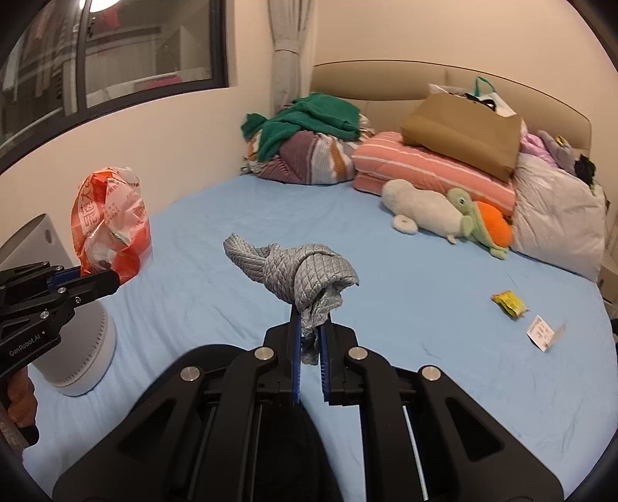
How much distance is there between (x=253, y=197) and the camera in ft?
2.975

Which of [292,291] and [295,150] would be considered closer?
[292,291]

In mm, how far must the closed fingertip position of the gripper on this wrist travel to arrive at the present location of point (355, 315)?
312

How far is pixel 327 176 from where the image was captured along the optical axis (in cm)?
94.4

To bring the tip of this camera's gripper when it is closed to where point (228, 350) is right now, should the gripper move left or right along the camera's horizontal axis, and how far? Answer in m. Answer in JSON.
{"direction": "left", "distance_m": 0.089}

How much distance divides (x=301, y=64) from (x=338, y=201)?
96.8 cm

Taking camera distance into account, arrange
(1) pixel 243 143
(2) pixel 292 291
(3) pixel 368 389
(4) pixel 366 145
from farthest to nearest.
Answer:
(1) pixel 243 143
(4) pixel 366 145
(2) pixel 292 291
(3) pixel 368 389

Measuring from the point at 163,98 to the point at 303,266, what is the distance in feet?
3.581

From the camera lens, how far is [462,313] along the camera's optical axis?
0.394 meters

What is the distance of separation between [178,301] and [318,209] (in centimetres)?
51.9

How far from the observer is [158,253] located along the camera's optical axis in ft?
2.000

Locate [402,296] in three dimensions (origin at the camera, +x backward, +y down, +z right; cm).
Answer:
(-44.8, 9.7, 19.0)

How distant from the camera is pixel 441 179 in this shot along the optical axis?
0.656 metres

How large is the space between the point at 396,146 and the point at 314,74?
917mm

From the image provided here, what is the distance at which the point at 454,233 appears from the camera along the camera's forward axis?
0.593 metres

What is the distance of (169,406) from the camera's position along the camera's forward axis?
0.051 meters

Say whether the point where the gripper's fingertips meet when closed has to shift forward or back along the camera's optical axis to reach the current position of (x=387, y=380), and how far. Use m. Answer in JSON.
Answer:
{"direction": "back", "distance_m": 0.065}

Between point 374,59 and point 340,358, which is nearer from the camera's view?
point 340,358

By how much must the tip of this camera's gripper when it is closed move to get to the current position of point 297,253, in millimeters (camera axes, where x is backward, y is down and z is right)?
(8, -34, -6)

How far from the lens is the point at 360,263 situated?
54.1 centimetres

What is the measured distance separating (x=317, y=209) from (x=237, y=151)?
664 millimetres

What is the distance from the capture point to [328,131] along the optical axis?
3.035 ft

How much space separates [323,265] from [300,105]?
42.94 inches

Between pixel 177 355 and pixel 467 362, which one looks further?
pixel 177 355

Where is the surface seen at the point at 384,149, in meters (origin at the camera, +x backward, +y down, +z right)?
(-0.766, -0.353, 0.269)

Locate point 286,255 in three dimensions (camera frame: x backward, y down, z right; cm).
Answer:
(-12.5, 0.4, -1.2)

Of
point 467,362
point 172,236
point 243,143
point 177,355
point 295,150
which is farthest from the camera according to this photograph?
point 243,143
